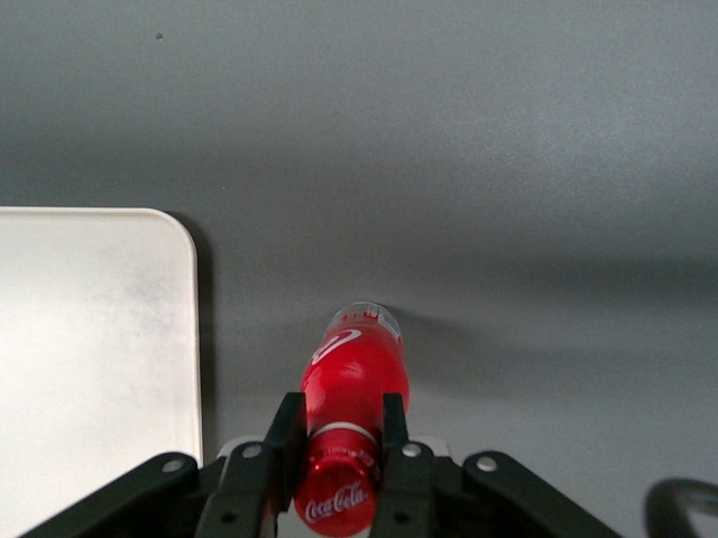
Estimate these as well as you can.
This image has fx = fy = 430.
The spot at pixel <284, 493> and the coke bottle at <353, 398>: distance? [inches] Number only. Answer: 2.0
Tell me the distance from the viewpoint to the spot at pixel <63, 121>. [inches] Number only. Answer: 11.8
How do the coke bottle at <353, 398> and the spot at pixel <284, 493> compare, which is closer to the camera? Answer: spot at pixel <284, 493>
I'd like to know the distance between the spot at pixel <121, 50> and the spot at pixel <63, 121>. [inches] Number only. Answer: 2.5
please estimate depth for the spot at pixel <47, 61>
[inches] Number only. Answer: 11.7
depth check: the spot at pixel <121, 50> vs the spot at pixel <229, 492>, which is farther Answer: spot at pixel <121, 50>
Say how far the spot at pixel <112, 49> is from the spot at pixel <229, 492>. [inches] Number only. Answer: 12.6
